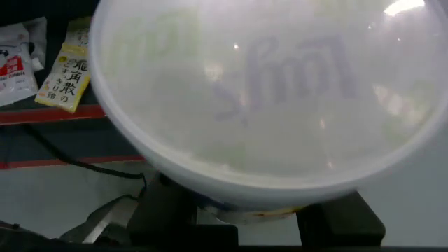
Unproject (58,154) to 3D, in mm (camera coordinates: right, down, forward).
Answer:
(-730, 127, 1015)

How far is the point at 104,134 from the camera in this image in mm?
1022

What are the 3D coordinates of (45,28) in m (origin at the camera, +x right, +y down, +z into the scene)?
(-0.537, -0.297, 0.696)

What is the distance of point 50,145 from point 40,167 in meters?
0.139

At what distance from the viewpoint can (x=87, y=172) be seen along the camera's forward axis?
3.449ft

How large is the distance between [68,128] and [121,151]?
284mm

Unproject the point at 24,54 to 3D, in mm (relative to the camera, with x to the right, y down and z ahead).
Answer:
(-543, -196, 628)

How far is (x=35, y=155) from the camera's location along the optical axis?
1.029m

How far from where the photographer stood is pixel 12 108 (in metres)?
0.631

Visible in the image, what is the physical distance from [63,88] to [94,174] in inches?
22.36

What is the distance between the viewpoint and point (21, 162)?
103.4 centimetres

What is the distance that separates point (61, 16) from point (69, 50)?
132mm

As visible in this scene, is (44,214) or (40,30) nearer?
(40,30)

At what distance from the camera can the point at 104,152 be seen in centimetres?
100.3

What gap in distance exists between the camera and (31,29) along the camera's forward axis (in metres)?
0.669

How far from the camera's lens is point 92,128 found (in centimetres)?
103.3

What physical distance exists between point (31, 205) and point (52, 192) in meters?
0.109

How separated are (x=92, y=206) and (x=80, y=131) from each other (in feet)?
1.108

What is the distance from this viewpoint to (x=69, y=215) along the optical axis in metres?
1.012

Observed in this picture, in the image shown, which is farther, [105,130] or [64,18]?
[105,130]
